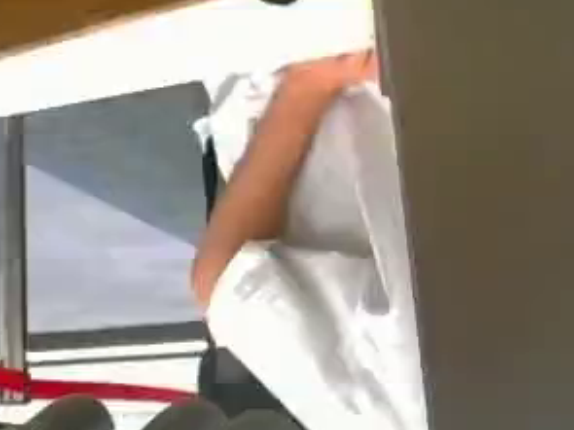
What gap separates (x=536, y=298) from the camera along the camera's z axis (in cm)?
23.8

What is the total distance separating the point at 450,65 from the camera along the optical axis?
0.275 meters

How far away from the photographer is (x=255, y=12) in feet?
1.535

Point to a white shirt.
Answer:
[325, 294]

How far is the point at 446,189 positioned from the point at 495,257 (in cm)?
2.4

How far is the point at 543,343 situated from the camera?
0.232 metres

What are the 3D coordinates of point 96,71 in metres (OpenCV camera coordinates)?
(-0.118, -0.090, 0.515)

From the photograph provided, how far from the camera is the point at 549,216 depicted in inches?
9.77

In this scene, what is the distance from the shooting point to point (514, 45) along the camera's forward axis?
275 mm

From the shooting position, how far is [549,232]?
0.246 m

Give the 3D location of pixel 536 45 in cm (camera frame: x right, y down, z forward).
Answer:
(7.1, -5.1, 27.4)

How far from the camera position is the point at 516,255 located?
0.244 metres
